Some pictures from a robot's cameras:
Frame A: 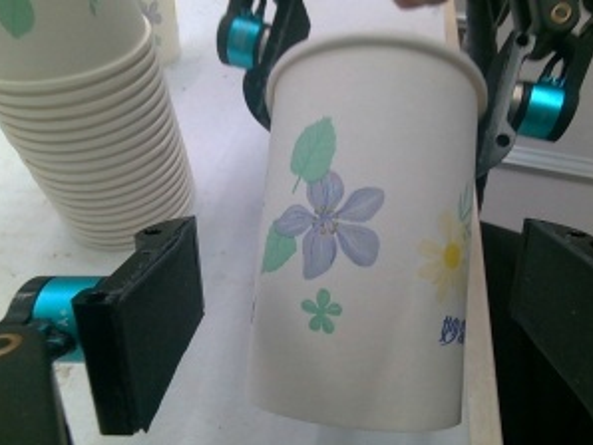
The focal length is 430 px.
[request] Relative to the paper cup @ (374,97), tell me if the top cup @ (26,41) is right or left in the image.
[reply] left
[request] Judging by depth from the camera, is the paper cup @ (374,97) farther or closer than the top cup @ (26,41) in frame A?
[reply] closer
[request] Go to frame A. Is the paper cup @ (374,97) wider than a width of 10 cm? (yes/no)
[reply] no
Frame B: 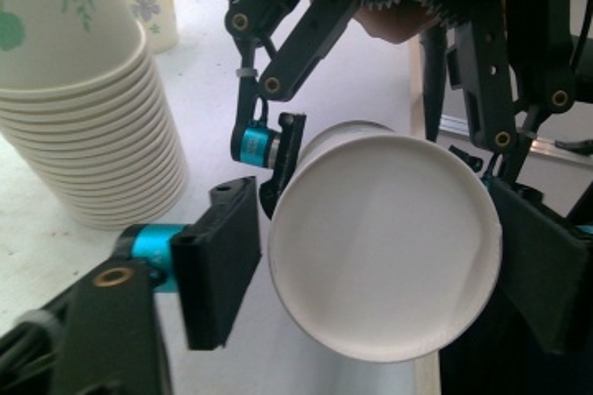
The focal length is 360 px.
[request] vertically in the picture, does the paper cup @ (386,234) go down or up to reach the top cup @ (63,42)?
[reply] up
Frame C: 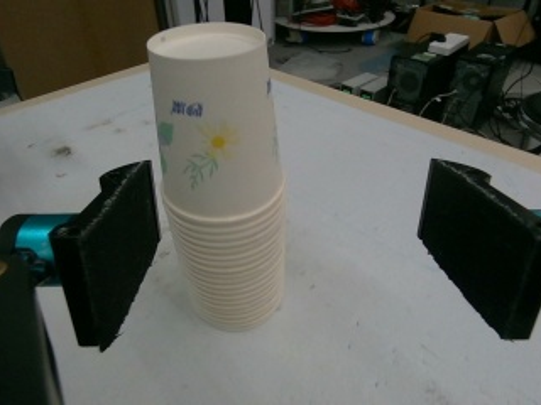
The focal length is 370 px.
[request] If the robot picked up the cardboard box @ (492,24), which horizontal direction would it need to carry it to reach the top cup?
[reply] left
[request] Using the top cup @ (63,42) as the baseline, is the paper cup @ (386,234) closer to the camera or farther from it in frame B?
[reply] closer
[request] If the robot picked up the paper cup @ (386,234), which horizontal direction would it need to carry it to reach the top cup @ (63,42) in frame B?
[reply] left
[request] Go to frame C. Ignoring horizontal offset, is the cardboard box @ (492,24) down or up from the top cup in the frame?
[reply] up
